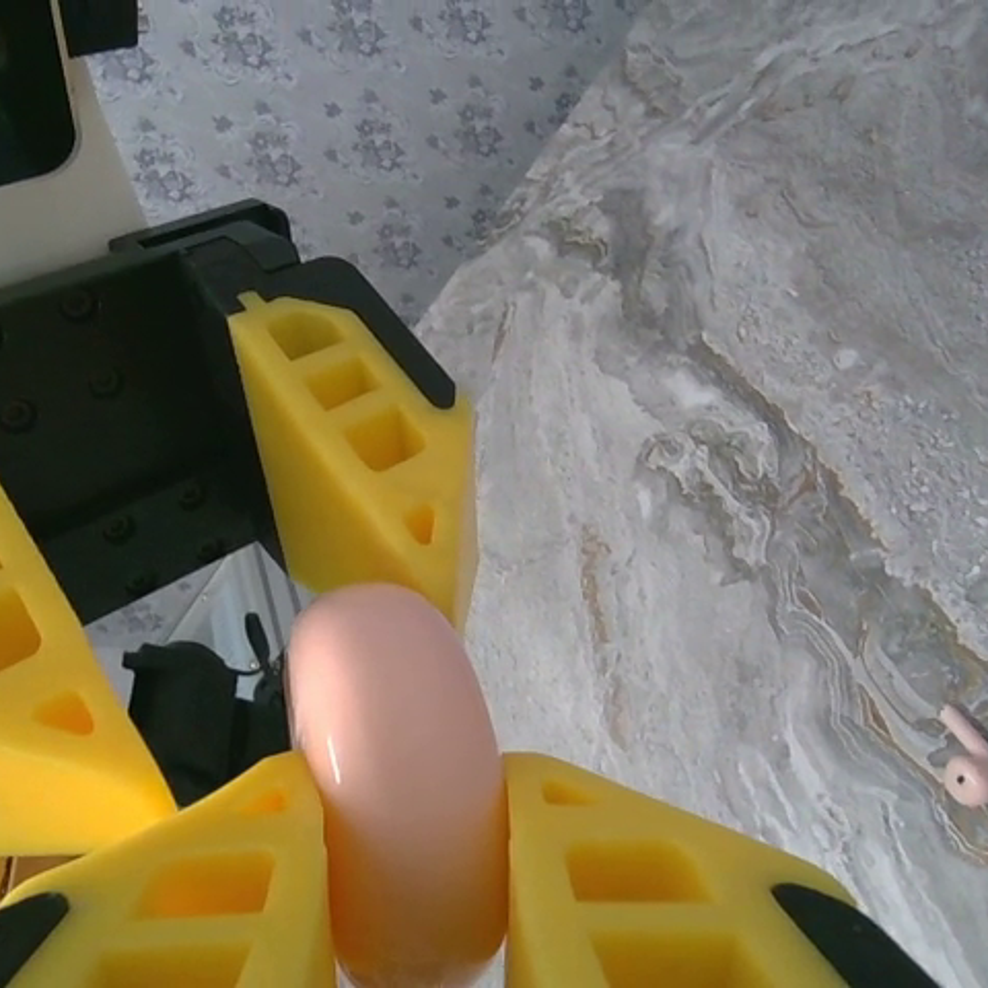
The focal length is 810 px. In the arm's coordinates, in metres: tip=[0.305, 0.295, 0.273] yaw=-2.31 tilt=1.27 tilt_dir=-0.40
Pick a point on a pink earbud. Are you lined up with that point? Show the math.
Pink earbud: at (974, 777)
Where the gripper would land if lowered straight down: (417, 798)
Error right in the image ≈ 0.004 m
Error up in the image ≈ 0.056 m
Image right, in the arm's axes = (cos(yaw), sin(yaw)) = (cos(-2.31), sin(-2.31)) = (-0.674, -0.739)
Image up, in the arm's axes = (-sin(yaw), cos(yaw)) = (0.739, -0.674)
Move = error right * image right + error up * image up = 0.004 * (-0.674, -0.739) + 0.056 * (0.739, -0.674) = (0.039, -0.041) m
New position = tip + move = (0.305, 0.295) + (0.039, -0.041) = (0.344, 0.254) m
Distance to move = sqrt(0.039^2 + (-0.041)^2) = 0.057 m
Lined up (within 0.02 m)? 0.057 >= 0.02, so no
